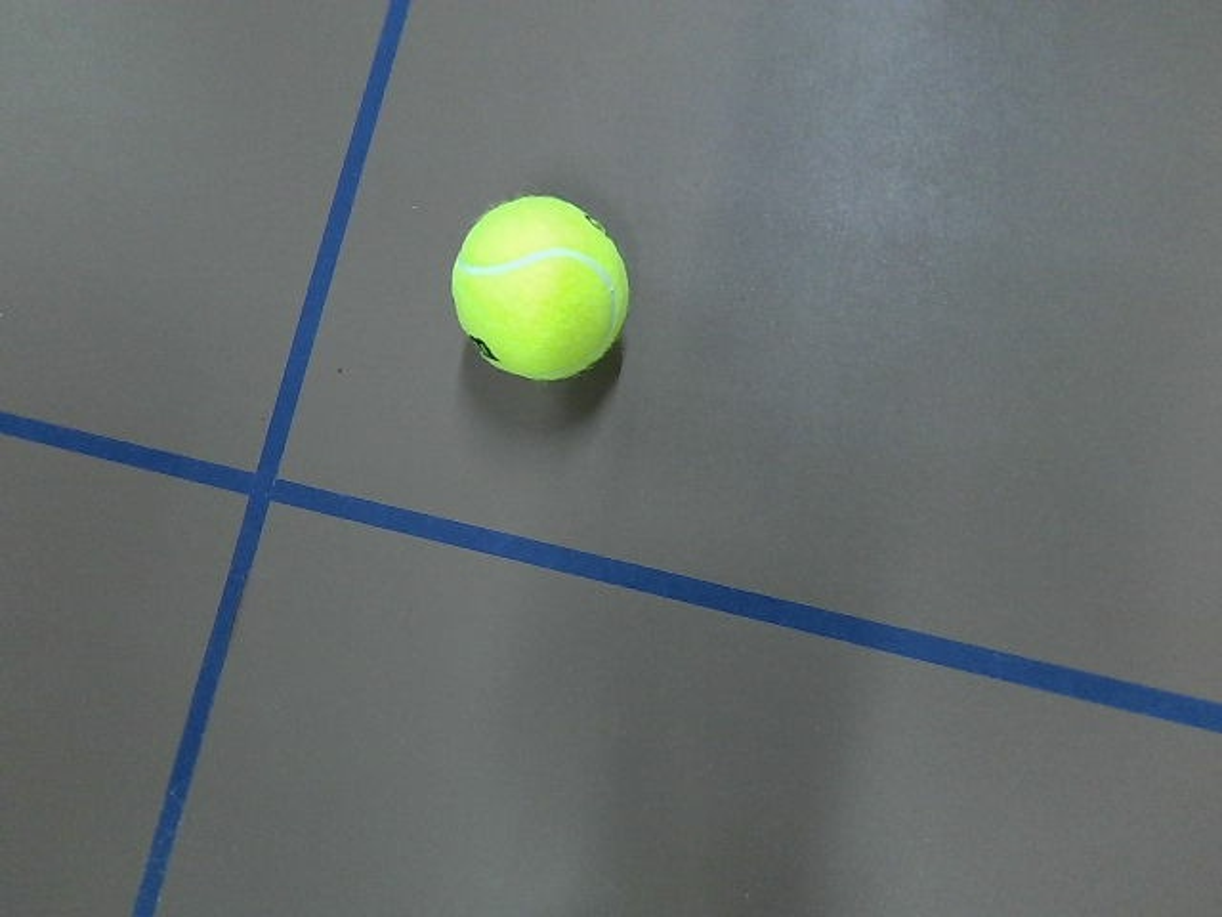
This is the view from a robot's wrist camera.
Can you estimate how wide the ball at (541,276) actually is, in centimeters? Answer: I'd estimate 6.2 cm.
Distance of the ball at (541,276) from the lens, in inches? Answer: About 12.2 in.
